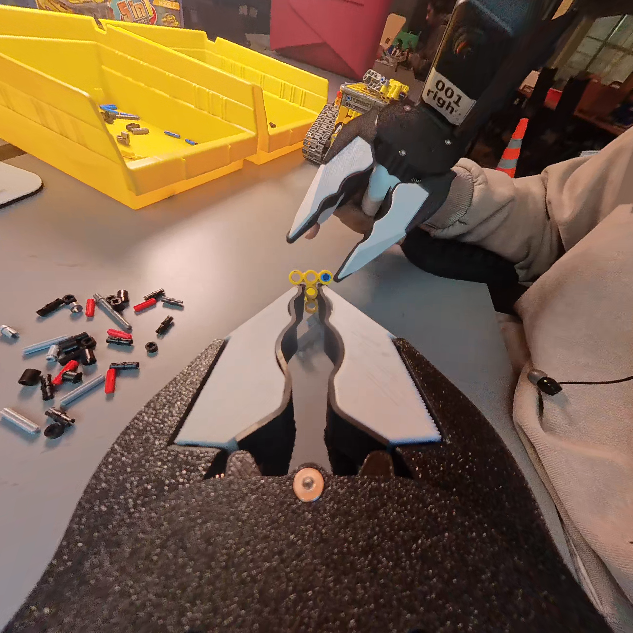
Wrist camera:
distance point 501,63 and point 202,68
Use m. Return JSON.
=> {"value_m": 0.372}
How much distance separates the camera from point 13,395 in m? Return JSON.
=> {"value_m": 0.156}
Which has more distance from the camera: point 202,68 or point 532,144? Return JSON.
=> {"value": "point 532,144"}
I'd like the distance from the camera to point 619,298. Use m. Return JSON.
=> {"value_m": 0.188}
Point 89,620 and point 506,191: how much farther off is the second one in m? Return JSON.
=> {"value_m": 0.261}
Give me the depth of point 501,63. Use m. Return JSON.
=> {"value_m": 0.155}
How far is point 89,620 to point 532,144 in m? Return JSON.
=> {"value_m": 3.738}
